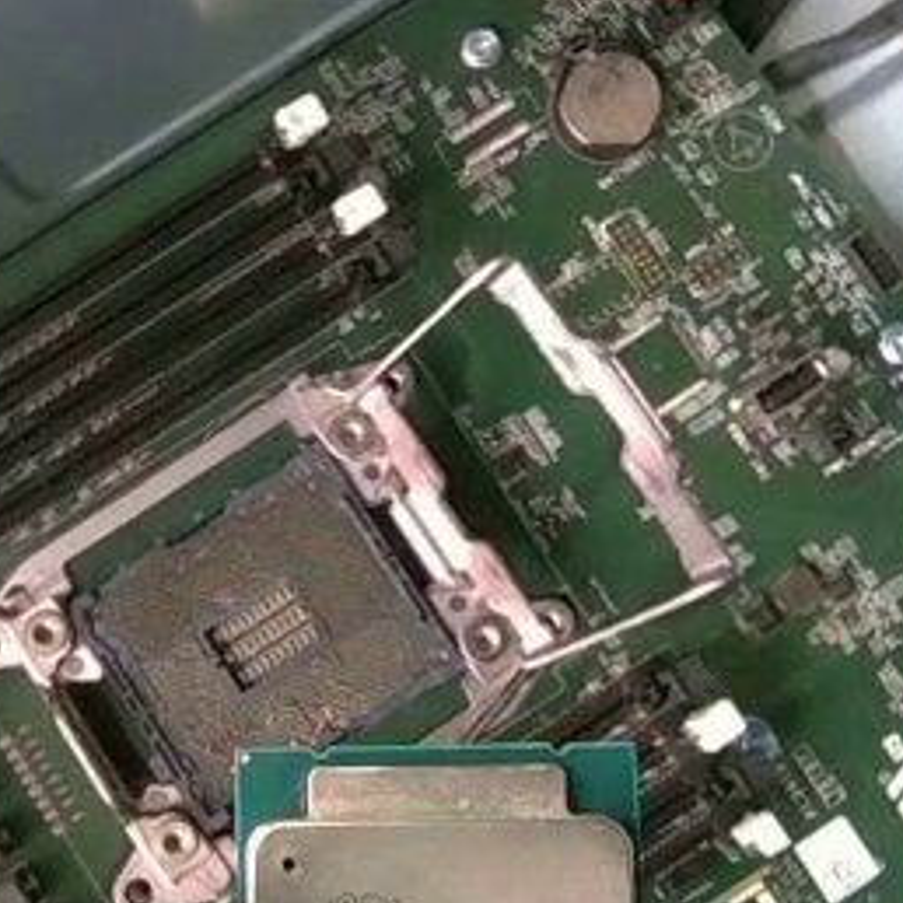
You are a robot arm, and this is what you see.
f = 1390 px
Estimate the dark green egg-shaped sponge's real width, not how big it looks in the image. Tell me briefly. No dark green egg-shaped sponge in view, so I can't say.
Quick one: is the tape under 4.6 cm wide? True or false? No tape in view, so I can't say.
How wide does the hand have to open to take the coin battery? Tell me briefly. The width of the coin battery is 2.2 cm.
